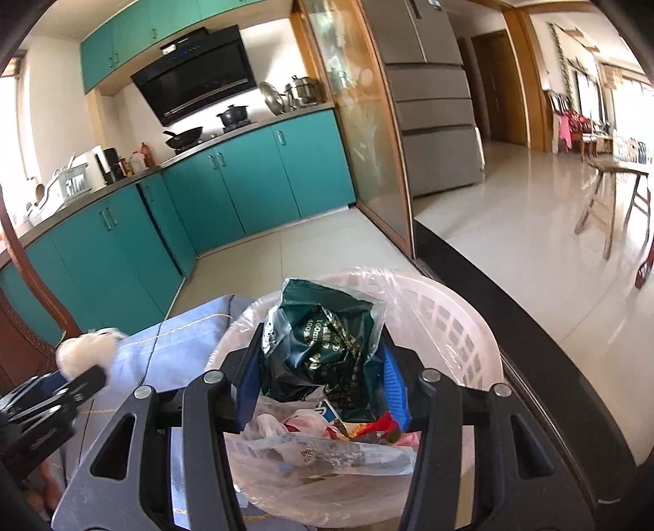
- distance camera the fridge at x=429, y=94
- approximately 133.4 cm
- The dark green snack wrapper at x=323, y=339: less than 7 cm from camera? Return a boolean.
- false
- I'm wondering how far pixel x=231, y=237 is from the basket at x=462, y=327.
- approximately 178.5 cm
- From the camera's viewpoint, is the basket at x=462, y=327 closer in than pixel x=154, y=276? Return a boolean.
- true
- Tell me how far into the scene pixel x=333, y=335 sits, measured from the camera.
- approximately 9.6 cm
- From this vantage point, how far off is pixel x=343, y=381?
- approximately 9.4 cm
